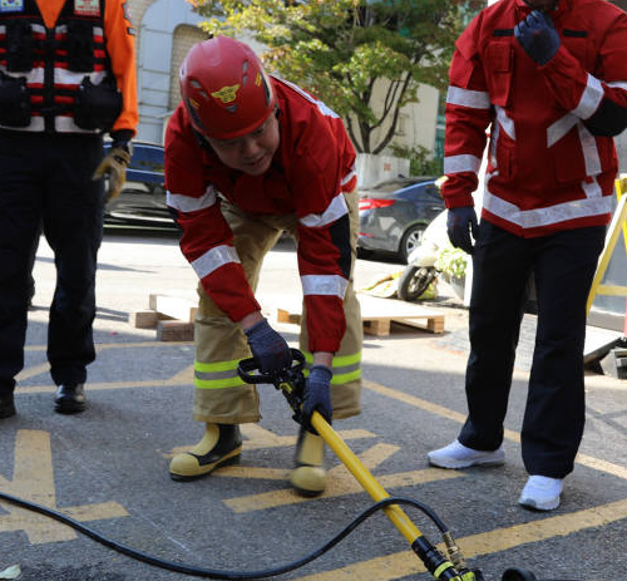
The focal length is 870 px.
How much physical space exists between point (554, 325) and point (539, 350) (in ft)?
0.38

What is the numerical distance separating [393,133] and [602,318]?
13.3 m

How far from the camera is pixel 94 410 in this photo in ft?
13.6

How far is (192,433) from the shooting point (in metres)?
3.92

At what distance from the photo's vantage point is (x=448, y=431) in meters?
4.31

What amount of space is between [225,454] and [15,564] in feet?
3.46

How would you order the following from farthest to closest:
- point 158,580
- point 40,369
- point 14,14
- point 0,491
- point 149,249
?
point 149,249
point 40,369
point 14,14
point 0,491
point 158,580

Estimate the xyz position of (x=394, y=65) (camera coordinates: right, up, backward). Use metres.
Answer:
(1.60, 4.44, -17.15)

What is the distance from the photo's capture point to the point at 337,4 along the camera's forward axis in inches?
656

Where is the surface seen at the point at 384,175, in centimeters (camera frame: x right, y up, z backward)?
(161, 262, -1972)

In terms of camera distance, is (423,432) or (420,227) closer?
(423,432)

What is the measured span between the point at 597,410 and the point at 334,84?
537 inches

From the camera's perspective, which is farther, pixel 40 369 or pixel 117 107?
pixel 40 369

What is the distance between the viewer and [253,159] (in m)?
2.68

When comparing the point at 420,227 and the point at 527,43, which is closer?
the point at 527,43

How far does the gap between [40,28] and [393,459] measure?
7.87 feet

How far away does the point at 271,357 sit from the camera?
8.94 feet

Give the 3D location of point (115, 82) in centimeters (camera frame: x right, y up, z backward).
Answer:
(-89, 94, -394)

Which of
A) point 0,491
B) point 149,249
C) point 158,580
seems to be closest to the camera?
point 158,580

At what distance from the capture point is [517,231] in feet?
11.0

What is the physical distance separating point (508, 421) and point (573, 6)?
2306 millimetres

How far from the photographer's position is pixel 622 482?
3697 mm

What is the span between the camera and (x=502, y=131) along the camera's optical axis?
337 centimetres
